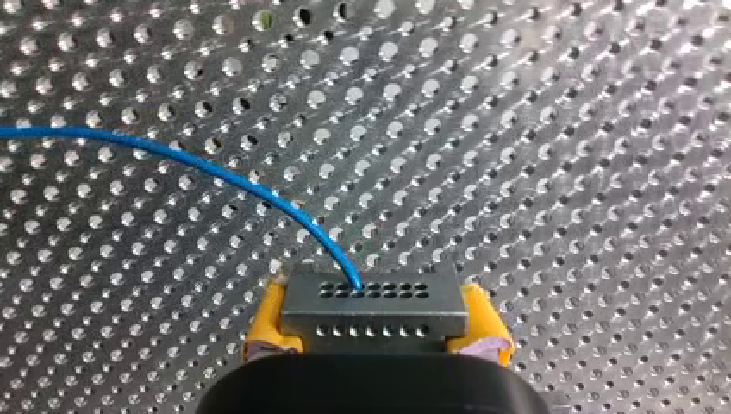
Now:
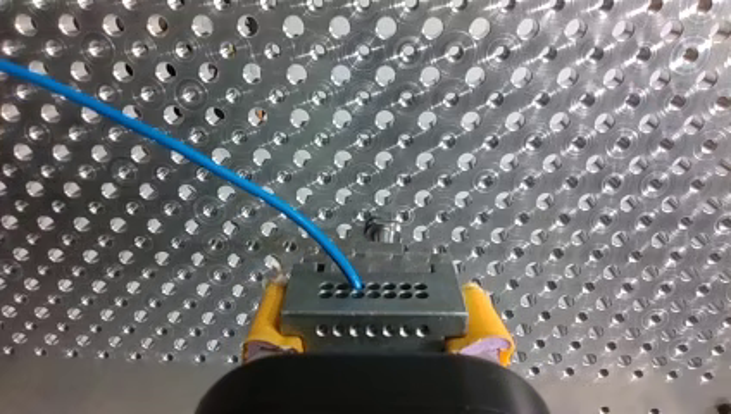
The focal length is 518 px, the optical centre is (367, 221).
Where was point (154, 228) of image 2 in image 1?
hidden
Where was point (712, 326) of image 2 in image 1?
out of view
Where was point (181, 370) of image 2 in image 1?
out of view
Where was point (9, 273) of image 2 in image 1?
[170, 390]
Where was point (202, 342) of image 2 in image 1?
out of view
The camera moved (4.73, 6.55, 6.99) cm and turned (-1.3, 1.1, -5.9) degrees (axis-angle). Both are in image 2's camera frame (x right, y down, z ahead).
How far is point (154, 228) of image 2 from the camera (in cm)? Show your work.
In image 1: hidden, so can't triangulate
Depth by eye ≈ 27.9 cm
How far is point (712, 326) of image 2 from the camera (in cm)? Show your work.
In image 1: out of view, so can't triangulate
Depth by eye ≈ 28.6 cm
